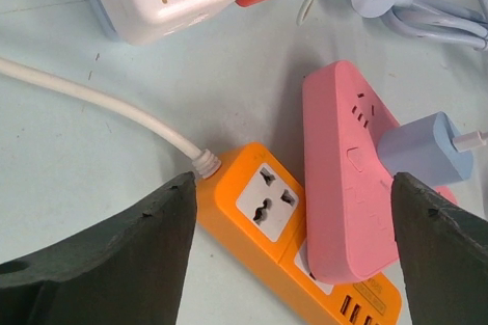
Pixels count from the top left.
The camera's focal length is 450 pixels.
- Turn this picture upside down. Is the orange power strip at (250, 197) then on the right or left of the pink power strip at (348, 117)?
= right
- Which way, left or right in the camera view, would the pink power strip at (348, 117) need to slide to close the horizontal gap with the orange power strip at (250, 197)?
= left
